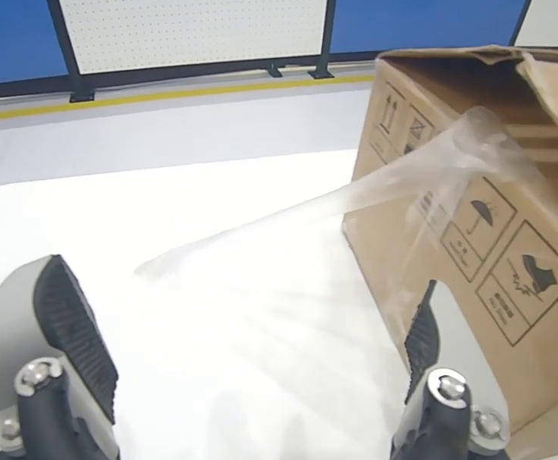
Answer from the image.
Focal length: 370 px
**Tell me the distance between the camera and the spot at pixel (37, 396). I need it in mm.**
around 72 millimeters

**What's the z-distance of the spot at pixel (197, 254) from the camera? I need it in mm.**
around 346 millimeters

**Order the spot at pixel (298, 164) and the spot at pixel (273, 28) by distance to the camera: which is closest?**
the spot at pixel (298, 164)

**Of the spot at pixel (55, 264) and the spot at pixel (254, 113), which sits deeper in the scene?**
the spot at pixel (254, 113)

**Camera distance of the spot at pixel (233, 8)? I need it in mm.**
around 2203 millimeters

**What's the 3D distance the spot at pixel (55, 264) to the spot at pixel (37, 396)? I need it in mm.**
around 38 millimeters

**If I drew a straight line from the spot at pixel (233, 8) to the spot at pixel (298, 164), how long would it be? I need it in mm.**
around 2130 millimeters

